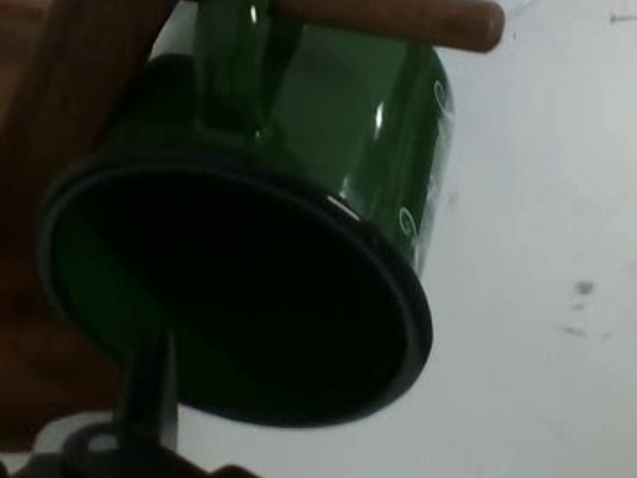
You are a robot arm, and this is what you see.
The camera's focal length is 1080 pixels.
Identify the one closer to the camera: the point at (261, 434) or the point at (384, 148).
point at (384, 148)
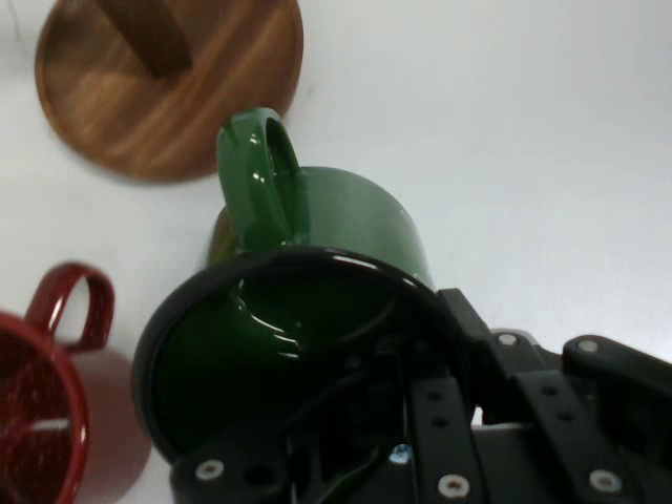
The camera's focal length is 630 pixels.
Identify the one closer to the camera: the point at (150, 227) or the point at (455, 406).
point at (455, 406)
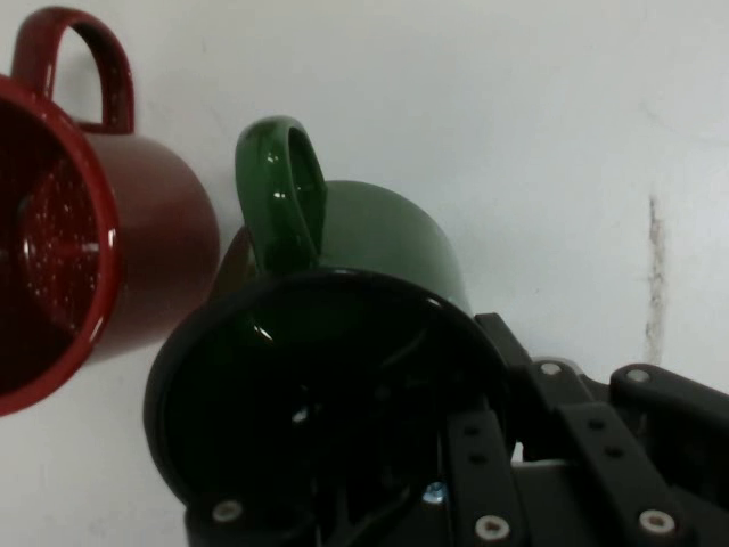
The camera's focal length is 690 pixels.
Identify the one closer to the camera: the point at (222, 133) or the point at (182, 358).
point at (182, 358)
